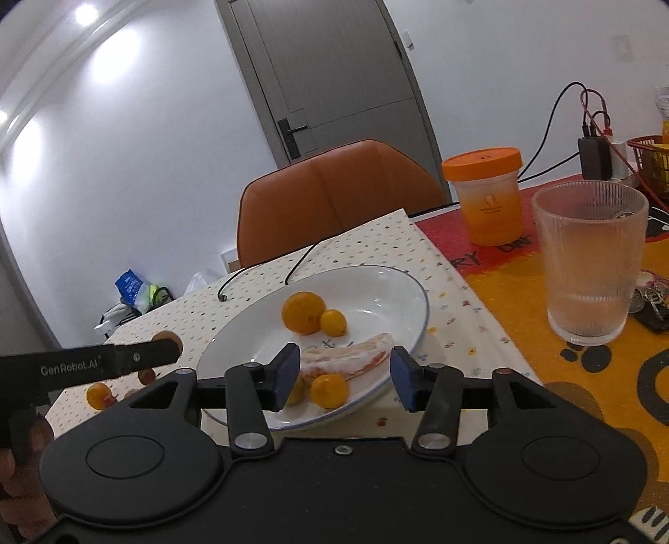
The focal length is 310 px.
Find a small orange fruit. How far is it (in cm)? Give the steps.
Pixel: (303, 309)
Edges: (296, 333), (308, 292)
Size in the image = sqrt((308 - 296)^2 + (333 - 292)^2) = 43 px
Actual size ≈ 4.2 cm
Depth = focal length * actual size / size in the image = 310 * 4.2 / 43 = 30.3 cm
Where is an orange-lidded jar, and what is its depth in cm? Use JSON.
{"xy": [484, 176], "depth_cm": 30.4}
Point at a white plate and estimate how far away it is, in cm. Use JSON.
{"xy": [379, 299], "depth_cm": 29.0}
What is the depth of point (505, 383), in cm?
7.9
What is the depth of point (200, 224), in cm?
172.2
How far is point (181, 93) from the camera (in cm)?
140.0
